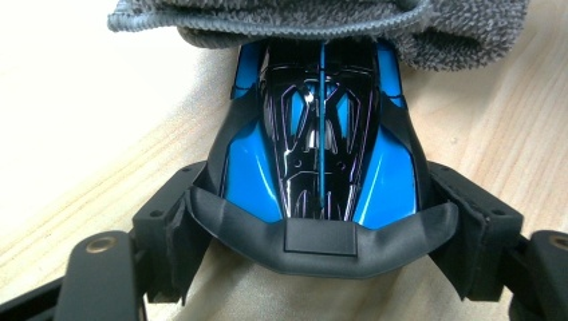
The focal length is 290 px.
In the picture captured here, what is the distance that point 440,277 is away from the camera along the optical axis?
9.6 cm

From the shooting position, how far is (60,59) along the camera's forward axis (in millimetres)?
147

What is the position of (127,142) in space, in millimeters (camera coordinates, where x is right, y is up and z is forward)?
(-66, 8, 122)

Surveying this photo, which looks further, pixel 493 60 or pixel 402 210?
pixel 493 60

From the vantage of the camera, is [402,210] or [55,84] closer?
[402,210]

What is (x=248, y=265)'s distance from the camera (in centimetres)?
9.8

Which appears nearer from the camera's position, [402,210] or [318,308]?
[402,210]

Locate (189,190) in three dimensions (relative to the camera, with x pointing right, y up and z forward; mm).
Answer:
(-23, -7, 69)

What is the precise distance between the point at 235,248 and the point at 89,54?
0.145m

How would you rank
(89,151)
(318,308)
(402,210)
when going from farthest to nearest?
1. (89,151)
2. (318,308)
3. (402,210)

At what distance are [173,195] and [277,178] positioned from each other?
26 millimetres

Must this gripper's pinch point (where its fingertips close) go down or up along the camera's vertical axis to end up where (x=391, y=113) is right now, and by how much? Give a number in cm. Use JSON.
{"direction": "up", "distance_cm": 2.2}

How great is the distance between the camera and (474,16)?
0.323 ft

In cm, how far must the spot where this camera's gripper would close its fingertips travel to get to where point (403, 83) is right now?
7.1

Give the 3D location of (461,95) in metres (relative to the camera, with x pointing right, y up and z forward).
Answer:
(0.084, 0.031, 0.136)

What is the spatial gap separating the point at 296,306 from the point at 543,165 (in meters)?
0.114

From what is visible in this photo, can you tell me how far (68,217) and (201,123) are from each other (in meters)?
0.061

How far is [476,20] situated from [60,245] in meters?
0.163

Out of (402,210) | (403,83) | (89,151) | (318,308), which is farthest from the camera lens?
(403,83)

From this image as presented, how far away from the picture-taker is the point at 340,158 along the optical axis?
0.078m

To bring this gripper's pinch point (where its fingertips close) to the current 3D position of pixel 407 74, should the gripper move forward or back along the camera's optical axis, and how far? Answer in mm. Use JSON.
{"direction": "forward", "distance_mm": 29}

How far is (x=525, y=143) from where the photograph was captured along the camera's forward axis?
123 mm

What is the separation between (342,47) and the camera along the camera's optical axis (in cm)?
9.3

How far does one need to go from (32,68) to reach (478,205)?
0.638 feet

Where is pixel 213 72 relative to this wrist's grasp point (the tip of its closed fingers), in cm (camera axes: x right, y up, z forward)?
(-4.4, 5.1, 2.9)

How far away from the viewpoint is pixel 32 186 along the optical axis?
11.2cm

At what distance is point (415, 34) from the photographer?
0.366ft
